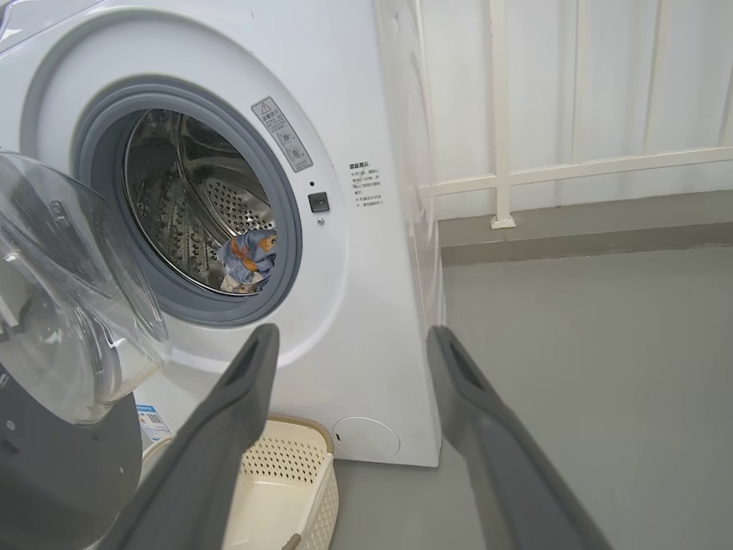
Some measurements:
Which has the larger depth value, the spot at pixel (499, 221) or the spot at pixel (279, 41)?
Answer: spot at pixel (499, 221)
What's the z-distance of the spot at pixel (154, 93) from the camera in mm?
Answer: 381
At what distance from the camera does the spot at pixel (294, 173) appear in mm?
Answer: 399
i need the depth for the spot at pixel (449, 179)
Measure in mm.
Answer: 1125
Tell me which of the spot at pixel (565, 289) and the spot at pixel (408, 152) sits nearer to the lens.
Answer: spot at pixel (408, 152)
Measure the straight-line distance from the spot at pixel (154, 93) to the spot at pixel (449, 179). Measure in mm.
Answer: 886
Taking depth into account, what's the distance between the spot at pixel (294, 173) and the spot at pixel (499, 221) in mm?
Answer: 870
